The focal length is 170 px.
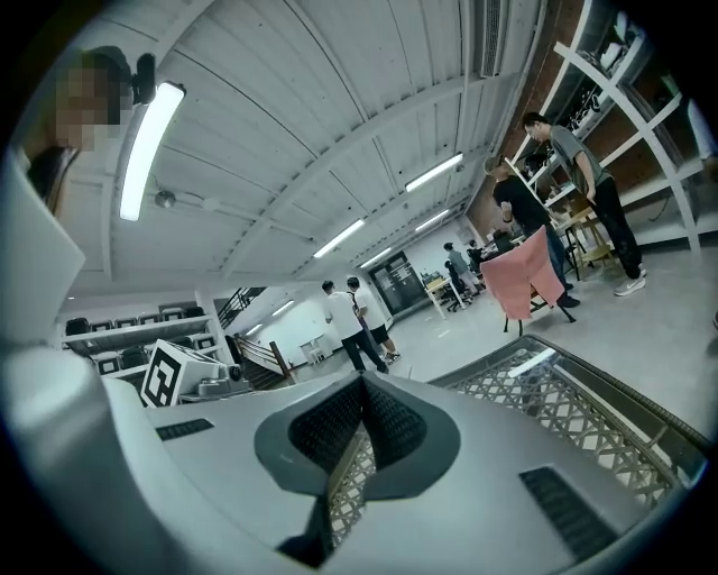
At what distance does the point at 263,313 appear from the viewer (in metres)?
4.698

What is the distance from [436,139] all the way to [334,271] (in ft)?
12.937

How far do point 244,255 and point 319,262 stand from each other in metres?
2.025

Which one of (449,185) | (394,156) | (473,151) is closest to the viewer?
(394,156)

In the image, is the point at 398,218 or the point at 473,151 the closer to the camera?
the point at 473,151

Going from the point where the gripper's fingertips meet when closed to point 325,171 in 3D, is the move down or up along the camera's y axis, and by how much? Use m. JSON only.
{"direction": "up", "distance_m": 1.490}

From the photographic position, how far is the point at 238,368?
162 mm

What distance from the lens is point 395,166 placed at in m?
2.561

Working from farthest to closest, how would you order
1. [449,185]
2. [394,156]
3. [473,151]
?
[449,185] → [473,151] → [394,156]

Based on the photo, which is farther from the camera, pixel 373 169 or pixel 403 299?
pixel 403 299

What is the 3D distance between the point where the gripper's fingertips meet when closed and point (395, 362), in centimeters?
293.0

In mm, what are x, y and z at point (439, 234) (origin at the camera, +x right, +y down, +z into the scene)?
(2394, -1675, 4932)

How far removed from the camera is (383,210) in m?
3.579

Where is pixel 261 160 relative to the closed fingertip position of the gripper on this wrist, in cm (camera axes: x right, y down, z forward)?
(-111.3, -146.7, 134.6)

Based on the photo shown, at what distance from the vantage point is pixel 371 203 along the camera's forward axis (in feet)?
10.976

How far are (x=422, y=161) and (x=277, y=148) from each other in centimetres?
254.6

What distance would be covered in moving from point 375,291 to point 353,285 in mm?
2194

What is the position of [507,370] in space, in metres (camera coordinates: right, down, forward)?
(0.383, 0.219, 0.341)

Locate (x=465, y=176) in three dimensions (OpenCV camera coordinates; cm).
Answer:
(279.4, -303.1, 374.5)

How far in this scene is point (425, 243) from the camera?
16.341 feet

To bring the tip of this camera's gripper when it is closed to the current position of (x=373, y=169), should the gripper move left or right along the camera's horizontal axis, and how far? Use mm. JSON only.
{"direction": "right", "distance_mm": 170}

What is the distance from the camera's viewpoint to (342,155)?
171.7cm

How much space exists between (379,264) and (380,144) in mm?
3451

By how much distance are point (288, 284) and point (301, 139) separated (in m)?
3.403

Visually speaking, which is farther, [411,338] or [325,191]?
[411,338]

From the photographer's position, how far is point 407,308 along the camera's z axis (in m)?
5.026

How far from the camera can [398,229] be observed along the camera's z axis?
4.983 metres
